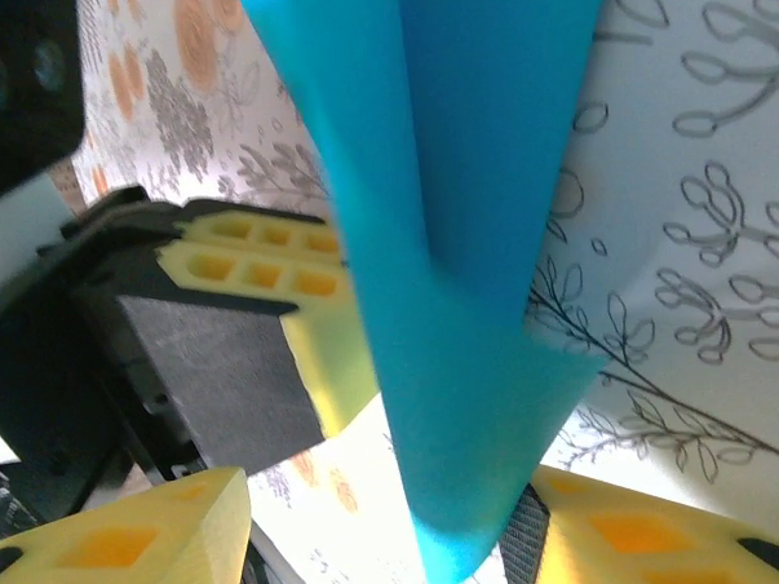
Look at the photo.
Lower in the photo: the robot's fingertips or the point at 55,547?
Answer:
the point at 55,547
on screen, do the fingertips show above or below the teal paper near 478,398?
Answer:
below
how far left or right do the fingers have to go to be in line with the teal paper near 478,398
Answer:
18 mm right
